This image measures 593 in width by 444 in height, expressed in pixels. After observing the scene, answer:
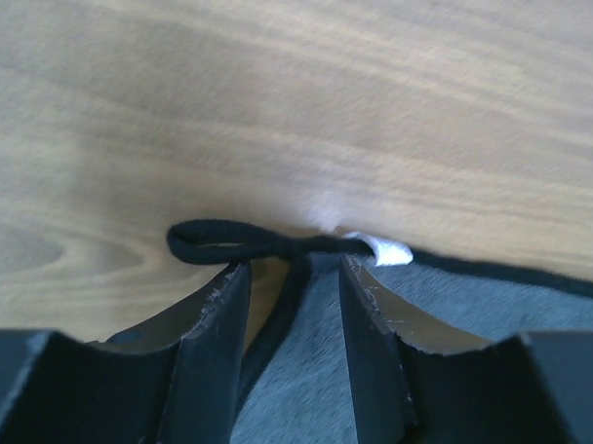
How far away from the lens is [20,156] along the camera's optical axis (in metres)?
0.13

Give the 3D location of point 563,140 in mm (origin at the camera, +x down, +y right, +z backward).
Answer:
(-42, 139, -195)

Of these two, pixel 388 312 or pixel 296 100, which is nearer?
pixel 388 312

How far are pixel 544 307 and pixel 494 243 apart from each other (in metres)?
0.05

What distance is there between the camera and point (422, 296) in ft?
0.60

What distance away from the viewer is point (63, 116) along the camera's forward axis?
133mm

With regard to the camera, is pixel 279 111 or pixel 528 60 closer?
pixel 279 111

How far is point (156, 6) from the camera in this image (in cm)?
13.6

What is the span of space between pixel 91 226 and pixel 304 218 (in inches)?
3.26

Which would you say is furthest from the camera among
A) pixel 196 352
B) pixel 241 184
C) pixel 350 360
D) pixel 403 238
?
pixel 403 238

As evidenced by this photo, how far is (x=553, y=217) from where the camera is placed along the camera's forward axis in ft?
0.66

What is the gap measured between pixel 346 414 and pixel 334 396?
0.01 m

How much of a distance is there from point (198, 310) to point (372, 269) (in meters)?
0.10

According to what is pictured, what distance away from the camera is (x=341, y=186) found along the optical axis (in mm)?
165

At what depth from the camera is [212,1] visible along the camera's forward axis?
14.1cm

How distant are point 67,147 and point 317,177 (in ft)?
0.31

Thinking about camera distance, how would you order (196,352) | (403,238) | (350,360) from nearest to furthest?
1. (196,352)
2. (350,360)
3. (403,238)

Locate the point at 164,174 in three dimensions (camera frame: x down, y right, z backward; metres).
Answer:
(-0.018, -0.051, -0.145)

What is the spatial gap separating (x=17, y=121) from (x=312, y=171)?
10.9cm

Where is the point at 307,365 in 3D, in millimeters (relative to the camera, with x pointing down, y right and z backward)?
(63, 5, -169)

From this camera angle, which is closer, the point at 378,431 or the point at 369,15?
the point at 378,431

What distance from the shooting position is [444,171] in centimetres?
17.8

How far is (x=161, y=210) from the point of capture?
5.76 inches
